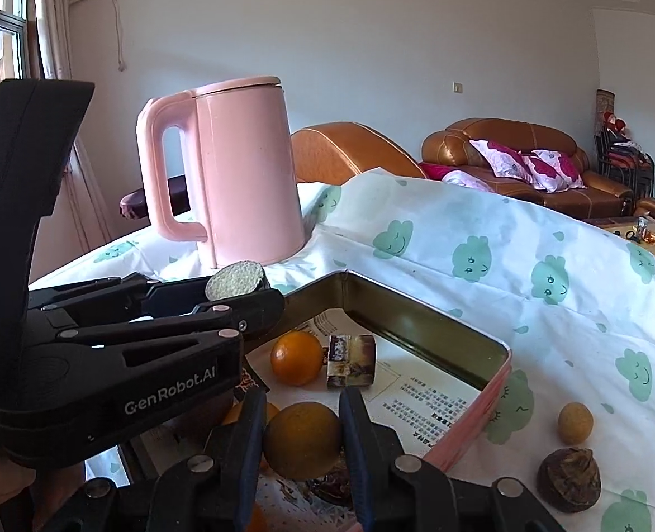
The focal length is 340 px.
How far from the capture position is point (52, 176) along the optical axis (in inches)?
2.44

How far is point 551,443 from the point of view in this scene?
15.5 centimetres

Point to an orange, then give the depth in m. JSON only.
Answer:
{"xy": [303, 438], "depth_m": 0.093}

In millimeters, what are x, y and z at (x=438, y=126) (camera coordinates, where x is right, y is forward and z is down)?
(923, 2579, -1168)

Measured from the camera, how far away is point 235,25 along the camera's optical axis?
184.8 cm

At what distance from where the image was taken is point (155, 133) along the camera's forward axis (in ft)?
0.96

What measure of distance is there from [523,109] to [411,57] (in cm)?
131.3

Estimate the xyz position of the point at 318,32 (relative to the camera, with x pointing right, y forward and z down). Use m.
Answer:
(-0.023, 2.032, -1.677)

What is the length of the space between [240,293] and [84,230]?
2072 millimetres

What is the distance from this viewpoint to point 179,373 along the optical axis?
0.276 feet

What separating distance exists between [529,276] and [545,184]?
239.4cm

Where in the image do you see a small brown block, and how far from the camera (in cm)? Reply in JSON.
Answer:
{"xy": [350, 360], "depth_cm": 20.2}

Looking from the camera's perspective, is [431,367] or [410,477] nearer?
[410,477]

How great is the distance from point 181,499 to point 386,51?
2791 mm

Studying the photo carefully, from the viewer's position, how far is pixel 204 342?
9.8 cm

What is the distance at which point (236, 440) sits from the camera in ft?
0.26

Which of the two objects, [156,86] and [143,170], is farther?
[156,86]

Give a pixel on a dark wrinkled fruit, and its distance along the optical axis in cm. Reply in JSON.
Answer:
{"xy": [568, 480], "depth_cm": 11.6}

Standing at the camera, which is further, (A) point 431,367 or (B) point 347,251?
(B) point 347,251

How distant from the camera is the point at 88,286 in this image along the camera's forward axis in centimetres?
14.6

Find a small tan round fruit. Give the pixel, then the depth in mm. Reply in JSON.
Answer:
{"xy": [575, 423], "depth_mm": 150}
